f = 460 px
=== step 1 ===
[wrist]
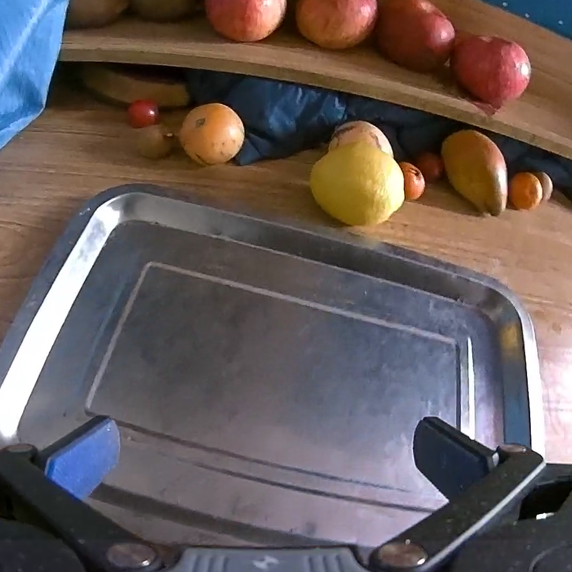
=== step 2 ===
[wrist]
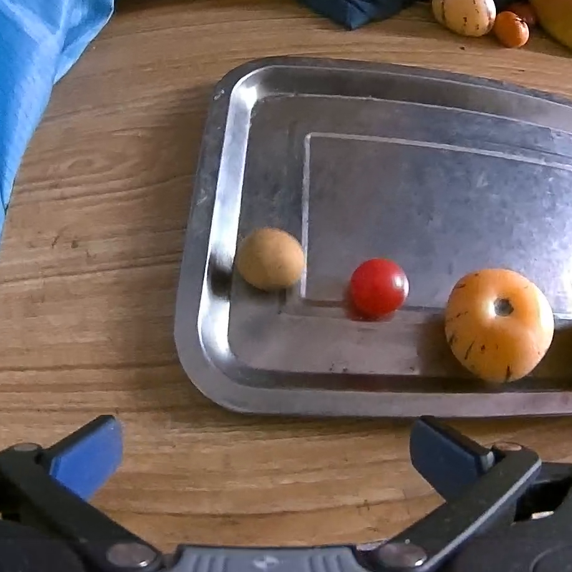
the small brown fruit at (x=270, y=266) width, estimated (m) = 0.031
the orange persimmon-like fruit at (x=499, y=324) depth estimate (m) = 0.167
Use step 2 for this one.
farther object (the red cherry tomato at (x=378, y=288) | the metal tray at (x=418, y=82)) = metal tray
